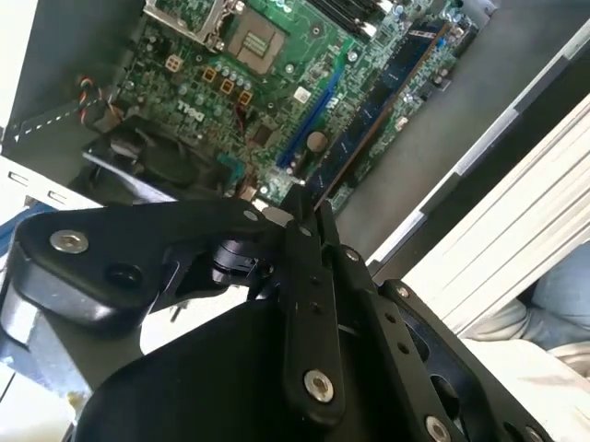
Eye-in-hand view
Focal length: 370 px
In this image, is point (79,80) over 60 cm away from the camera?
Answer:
Nope.
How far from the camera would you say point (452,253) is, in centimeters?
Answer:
45 cm.
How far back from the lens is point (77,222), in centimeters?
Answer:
8 cm.
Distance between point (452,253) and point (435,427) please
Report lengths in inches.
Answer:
17 in.
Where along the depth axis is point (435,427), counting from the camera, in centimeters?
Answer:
6 cm.
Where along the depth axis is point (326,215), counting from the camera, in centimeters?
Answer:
14 cm.
